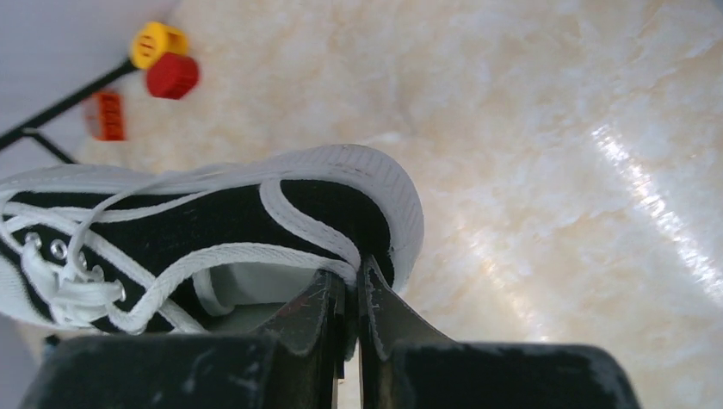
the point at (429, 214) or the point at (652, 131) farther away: The point at (429, 214).
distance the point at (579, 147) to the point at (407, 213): 22.2 cm.
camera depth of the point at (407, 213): 15.3 cm.
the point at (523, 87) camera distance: 31.0 cm.
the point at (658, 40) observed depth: 27.0 cm.
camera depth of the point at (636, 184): 28.8 cm.
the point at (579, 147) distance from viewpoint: 30.0 cm.
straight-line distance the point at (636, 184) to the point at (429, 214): 16.8 cm.
